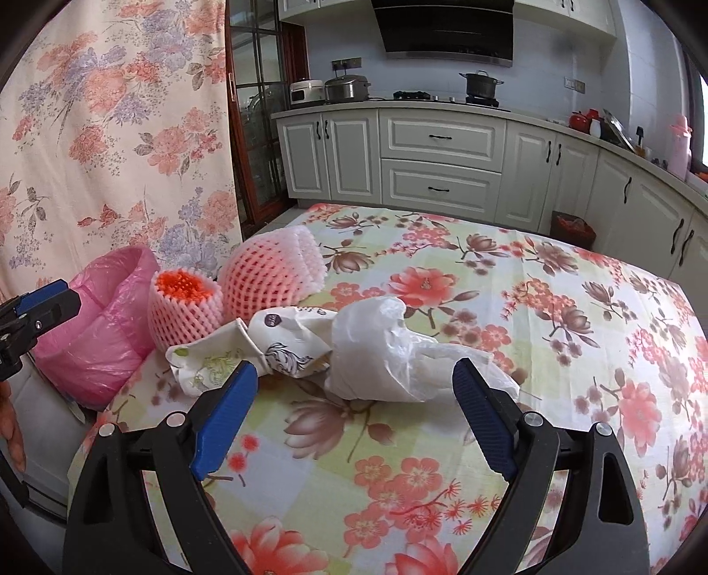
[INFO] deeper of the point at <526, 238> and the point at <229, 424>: the point at <526, 238>
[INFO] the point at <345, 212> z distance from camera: 47 cm
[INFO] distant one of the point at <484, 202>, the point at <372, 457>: the point at <484, 202>
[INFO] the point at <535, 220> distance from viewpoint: 133 cm
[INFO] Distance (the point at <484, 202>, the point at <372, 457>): 161 cm
